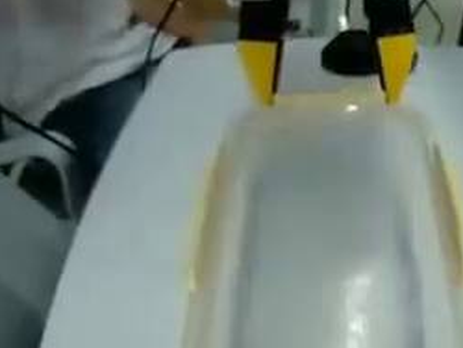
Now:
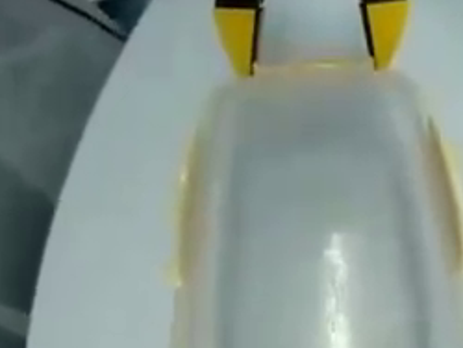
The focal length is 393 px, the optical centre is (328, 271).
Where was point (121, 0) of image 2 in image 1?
[100, 98]
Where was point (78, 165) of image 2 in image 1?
out of view
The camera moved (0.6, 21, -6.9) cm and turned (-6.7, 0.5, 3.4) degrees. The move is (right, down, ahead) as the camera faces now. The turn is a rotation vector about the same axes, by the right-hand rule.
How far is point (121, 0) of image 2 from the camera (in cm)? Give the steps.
Match in image 1: (100, 98)
Lens distortion: too large to triangulate
Estimated depth: about 54.9 cm
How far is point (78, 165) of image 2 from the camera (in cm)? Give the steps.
Match in image 1: out of view, so can't triangulate
Estimated depth: about 25.7 cm
